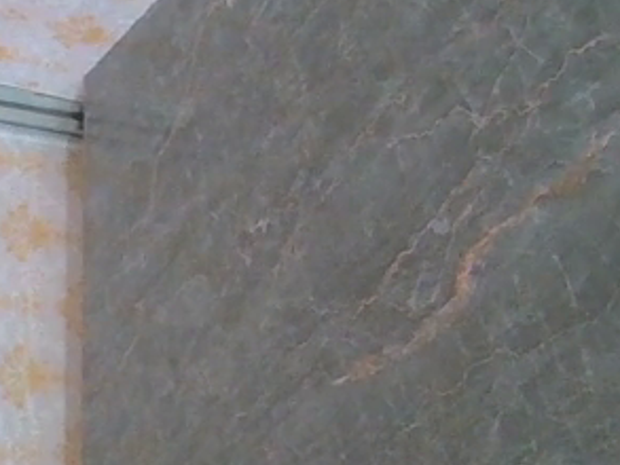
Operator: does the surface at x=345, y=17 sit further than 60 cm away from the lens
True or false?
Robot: false
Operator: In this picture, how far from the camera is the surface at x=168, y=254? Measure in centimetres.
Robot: Roughly 59.2 cm from the viewpoint.
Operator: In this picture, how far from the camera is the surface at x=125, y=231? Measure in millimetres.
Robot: Its depth is about 658 mm.
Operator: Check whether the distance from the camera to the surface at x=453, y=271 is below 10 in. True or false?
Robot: false
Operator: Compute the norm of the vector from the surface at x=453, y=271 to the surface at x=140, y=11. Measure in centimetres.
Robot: About 41.5 cm.
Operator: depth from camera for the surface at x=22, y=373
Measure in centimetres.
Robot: It's roughly 75.7 cm from the lens.
